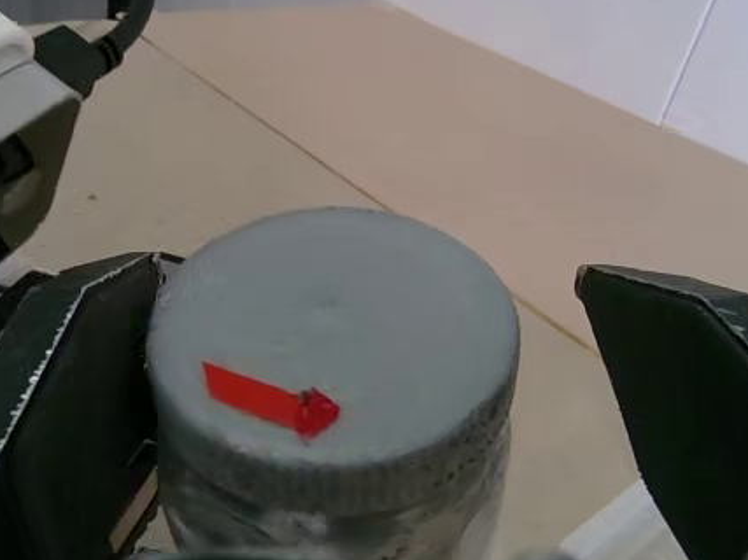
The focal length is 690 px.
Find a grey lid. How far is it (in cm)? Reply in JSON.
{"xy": [335, 364], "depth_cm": 7.7}
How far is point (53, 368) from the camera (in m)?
0.067
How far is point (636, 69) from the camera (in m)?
0.673
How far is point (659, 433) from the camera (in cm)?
8.3
